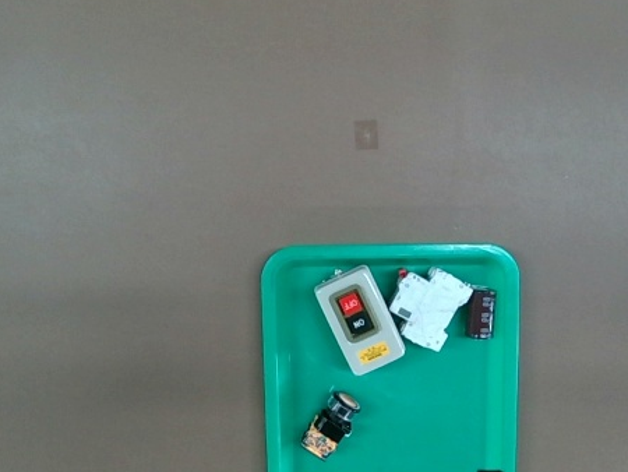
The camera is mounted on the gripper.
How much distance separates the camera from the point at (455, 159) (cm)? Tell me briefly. Around 56.1 centimeters.
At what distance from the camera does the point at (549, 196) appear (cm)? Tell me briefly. Somewhere near 55.7 centimeters.
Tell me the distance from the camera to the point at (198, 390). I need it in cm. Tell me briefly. Roughly 58.5 centimeters.
